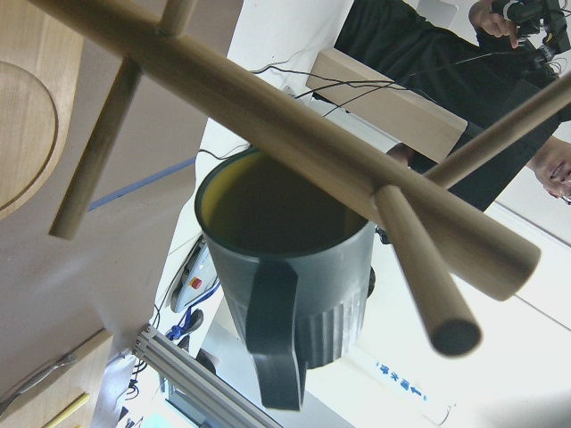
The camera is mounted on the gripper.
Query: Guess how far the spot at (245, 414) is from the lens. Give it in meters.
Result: 0.684
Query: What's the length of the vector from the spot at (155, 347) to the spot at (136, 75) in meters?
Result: 0.648
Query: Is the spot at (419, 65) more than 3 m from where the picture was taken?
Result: no
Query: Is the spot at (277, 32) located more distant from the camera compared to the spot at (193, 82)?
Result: yes
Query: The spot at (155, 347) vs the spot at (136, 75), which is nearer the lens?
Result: spot at (136, 75)
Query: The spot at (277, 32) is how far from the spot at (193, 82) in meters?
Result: 0.670
